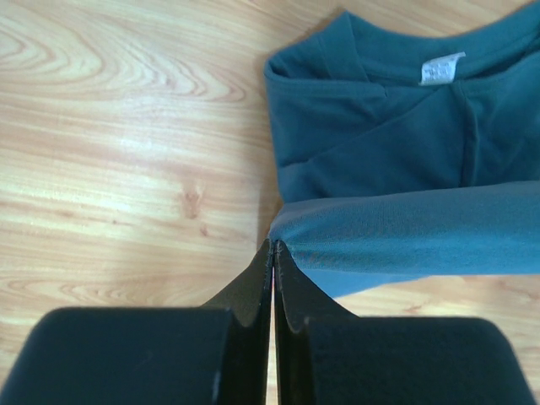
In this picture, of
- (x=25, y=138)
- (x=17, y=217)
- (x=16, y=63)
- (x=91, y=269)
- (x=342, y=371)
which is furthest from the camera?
(x=91, y=269)

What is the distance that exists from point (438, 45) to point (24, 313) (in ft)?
1.43

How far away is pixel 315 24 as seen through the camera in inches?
9.18

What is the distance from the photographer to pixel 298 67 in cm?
24.1

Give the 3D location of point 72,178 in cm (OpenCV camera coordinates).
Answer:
(-16.2, -2.1, 26.0)

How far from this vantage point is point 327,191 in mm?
281

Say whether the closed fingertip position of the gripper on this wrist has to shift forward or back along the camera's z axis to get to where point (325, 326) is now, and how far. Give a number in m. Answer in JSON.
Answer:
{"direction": "back", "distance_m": 0.117}

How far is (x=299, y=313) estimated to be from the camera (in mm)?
72

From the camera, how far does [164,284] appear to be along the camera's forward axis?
320 mm

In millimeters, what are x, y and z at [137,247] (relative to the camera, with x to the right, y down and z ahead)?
(-125, 39, 297)

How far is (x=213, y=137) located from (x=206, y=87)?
3.8cm

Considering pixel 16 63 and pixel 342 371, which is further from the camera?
pixel 16 63

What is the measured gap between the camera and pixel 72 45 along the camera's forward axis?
0.718ft

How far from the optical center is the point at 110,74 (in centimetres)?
23.0

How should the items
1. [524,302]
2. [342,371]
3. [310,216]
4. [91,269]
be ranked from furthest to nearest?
[524,302]
[91,269]
[310,216]
[342,371]

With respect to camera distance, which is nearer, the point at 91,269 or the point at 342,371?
the point at 342,371

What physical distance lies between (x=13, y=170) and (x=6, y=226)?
5.3cm

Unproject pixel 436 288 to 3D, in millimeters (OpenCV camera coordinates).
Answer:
(184, 95, 375)

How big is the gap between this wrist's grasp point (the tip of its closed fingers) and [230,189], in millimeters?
144

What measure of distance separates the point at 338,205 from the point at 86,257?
0.793ft

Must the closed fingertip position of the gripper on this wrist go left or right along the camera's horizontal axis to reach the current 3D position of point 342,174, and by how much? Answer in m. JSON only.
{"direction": "right", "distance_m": 0.057}

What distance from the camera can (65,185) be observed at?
0.857ft

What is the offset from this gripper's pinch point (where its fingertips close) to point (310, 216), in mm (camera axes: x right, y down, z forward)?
(18, -15, 16)

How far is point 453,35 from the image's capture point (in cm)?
24.9

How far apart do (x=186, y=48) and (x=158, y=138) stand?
7.0 centimetres

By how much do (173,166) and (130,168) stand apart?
34 millimetres

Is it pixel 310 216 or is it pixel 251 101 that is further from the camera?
pixel 251 101
